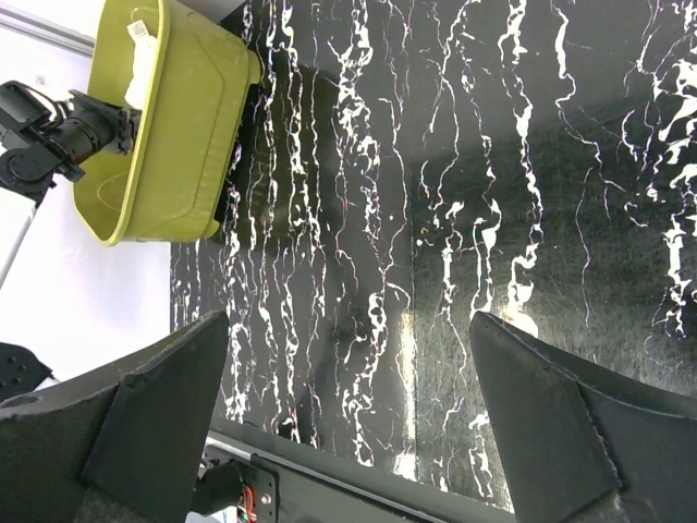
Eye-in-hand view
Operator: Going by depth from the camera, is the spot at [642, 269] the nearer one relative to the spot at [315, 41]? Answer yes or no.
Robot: yes
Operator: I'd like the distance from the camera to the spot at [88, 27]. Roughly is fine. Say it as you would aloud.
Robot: seven hundred sixty-four millimetres
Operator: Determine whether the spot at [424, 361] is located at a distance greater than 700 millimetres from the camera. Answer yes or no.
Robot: no
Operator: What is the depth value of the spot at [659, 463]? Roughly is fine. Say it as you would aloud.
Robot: fifty-nine millimetres
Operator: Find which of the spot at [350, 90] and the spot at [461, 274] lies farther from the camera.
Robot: the spot at [350, 90]
